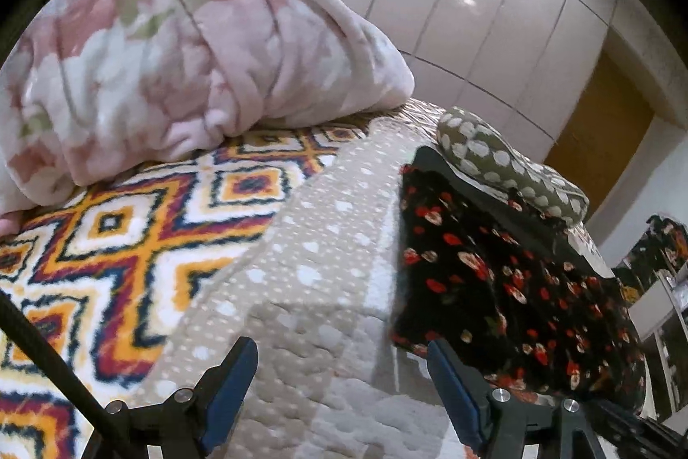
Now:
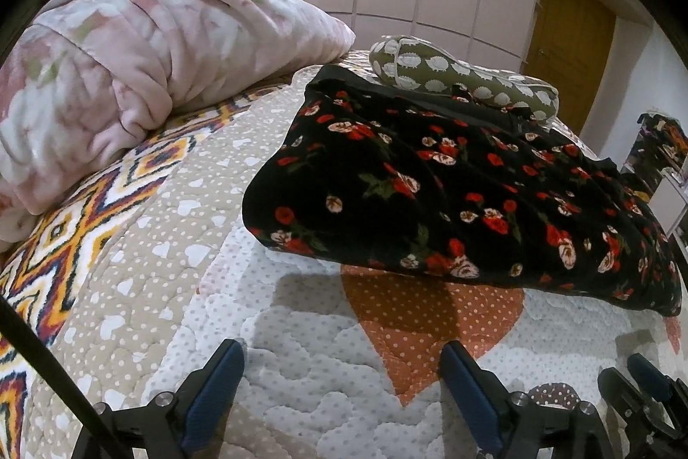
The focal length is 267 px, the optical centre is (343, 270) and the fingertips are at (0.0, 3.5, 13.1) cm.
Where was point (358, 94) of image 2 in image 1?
[458, 200]
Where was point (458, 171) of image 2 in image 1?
[525, 307]
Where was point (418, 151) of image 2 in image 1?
[504, 283]
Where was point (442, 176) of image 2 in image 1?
[516, 313]
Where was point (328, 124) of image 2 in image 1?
[456, 249]
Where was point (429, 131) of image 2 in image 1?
[508, 261]
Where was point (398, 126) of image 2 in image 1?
[488, 249]
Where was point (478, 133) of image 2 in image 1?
[538, 267]
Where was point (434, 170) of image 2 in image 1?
[514, 308]
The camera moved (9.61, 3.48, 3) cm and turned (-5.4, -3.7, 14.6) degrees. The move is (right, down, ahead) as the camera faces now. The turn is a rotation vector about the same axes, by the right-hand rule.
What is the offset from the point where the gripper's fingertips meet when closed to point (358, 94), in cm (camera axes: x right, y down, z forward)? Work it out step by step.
Same point in image 1: (458, 200)
Lens distortion: too large to triangulate
Estimated depth ≈ 20.4 cm
Right of the camera ≈ 1.4 cm
Down from the camera ≈ -15.9 cm
Offset = (right, down, depth) - fingertips = (1.4, -15.9, 20.4) - (0.0, 3.5, 13.1) = (1.4, -19.4, 7.3) cm
Between the fingers? no
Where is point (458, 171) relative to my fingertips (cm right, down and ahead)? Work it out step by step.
Same point in image 1: (525, 307)
Lens distortion: too large to triangulate
Estimated depth ≈ 14.2 cm
Right of the camera ≈ 7.0 cm
Down from the camera ≈ -5.9 cm
Offset = (right, down, depth) - fingertips = (7.0, -5.9, 14.2) - (0.0, 3.5, 13.1) = (7.0, -9.4, 1.1) cm
Between the fingers? no
